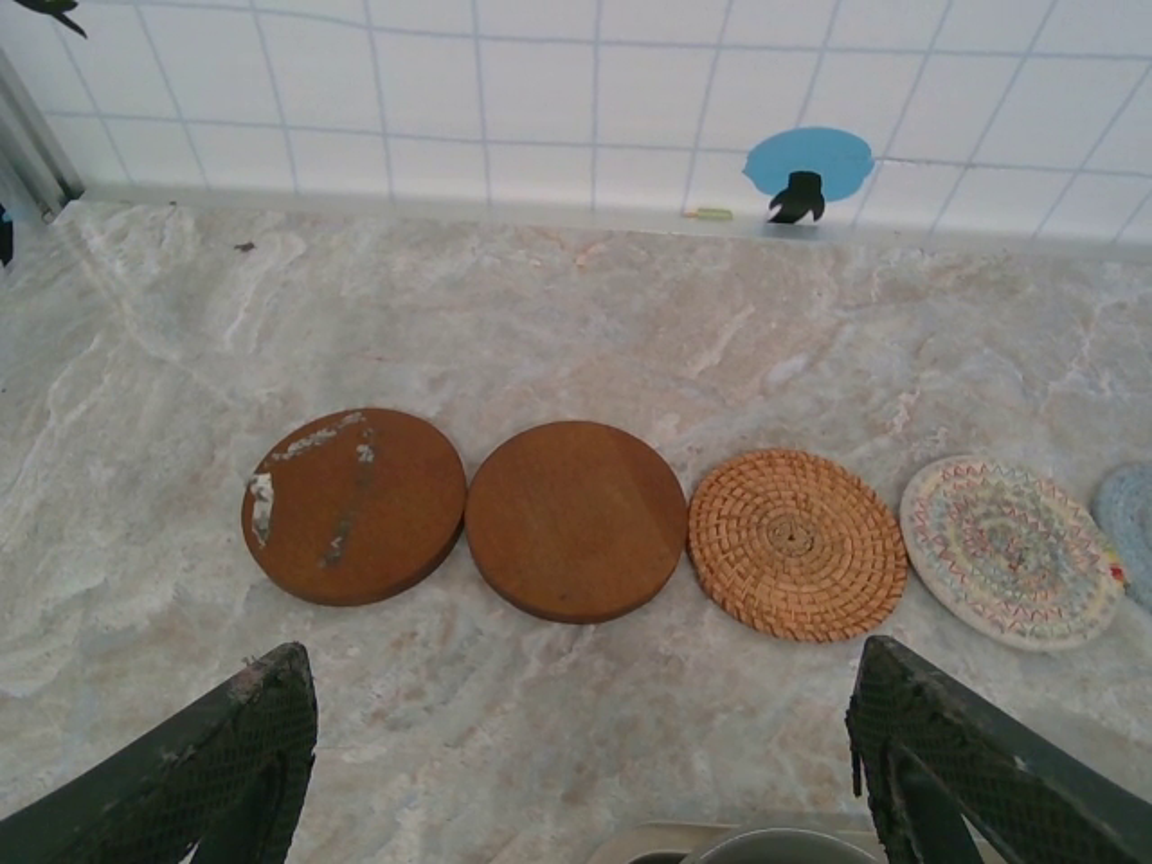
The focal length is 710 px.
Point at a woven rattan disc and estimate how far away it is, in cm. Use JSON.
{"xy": [794, 544], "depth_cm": 34.5}
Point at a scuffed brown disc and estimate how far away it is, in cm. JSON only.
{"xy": [353, 503], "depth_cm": 34.6}
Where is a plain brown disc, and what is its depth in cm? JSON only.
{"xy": [578, 512], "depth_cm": 34.7}
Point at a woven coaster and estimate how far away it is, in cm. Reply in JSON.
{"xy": [1005, 549], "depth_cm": 34.4}
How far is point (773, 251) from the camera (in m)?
0.490
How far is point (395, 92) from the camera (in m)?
0.481
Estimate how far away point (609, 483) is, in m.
0.357
